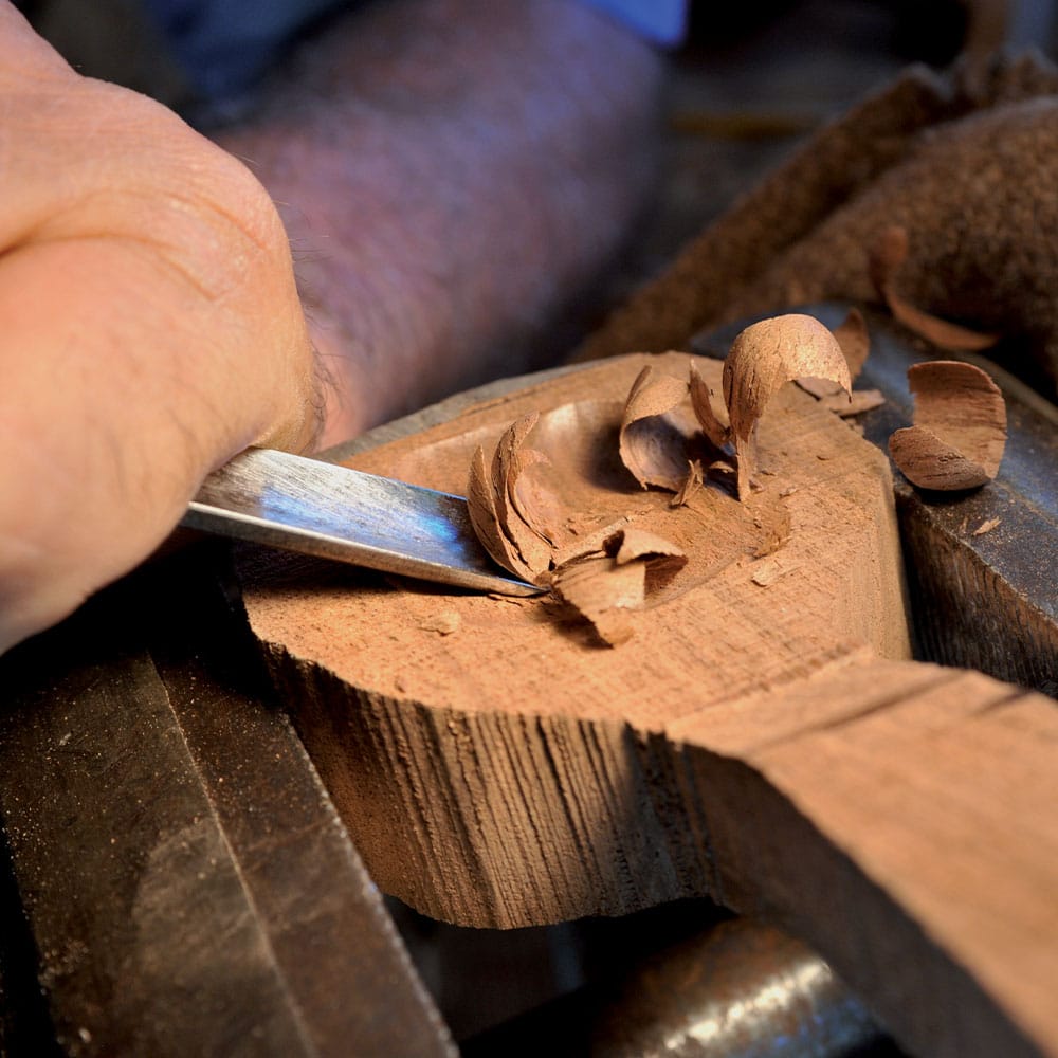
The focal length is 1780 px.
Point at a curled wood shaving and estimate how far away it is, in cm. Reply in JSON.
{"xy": [770, 372], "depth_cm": 28.9}
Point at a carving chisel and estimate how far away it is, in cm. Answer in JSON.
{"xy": [348, 518], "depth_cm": 28.4}
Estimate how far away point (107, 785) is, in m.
0.275
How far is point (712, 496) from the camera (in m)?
0.303
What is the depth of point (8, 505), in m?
0.240
